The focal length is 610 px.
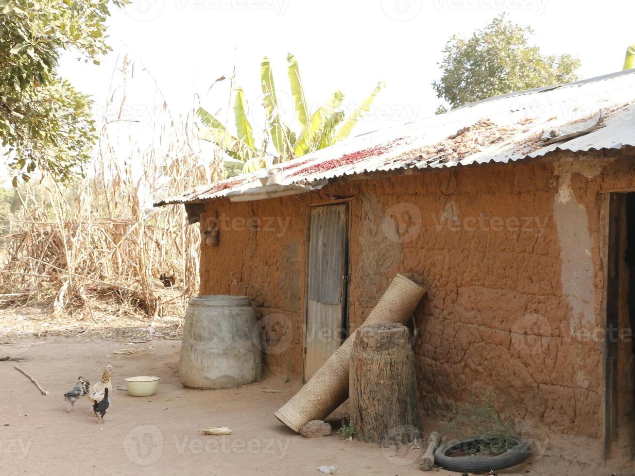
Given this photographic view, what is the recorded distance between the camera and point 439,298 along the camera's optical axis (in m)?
5.42

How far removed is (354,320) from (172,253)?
7608 mm

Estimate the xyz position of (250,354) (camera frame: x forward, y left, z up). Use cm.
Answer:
(738, 81, -140)

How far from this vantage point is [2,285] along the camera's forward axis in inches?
525

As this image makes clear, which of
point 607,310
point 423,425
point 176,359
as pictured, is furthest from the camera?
point 176,359

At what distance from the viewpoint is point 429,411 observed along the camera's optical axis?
18.0 ft

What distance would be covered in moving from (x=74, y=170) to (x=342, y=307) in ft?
11.7

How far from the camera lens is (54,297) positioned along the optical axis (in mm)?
12781

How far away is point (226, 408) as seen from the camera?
6.51 meters

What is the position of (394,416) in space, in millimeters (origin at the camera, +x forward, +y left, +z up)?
(5009, -625, -1456)

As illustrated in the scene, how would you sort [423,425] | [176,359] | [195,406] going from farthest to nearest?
[176,359] > [195,406] > [423,425]

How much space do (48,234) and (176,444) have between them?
30.4 ft

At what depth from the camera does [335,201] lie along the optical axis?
6.65 m

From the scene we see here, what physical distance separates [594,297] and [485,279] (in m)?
0.89

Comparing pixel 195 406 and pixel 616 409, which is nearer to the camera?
pixel 616 409

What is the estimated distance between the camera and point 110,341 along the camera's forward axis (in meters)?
10.7

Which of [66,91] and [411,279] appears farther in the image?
[66,91]

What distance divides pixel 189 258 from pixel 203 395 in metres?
5.86

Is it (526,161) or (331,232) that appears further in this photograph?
(331,232)

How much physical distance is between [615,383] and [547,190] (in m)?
1.46

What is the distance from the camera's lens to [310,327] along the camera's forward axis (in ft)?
23.0

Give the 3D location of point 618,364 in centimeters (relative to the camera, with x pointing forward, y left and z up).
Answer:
(437, -213, -89)

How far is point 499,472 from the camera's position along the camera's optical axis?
4.41 metres
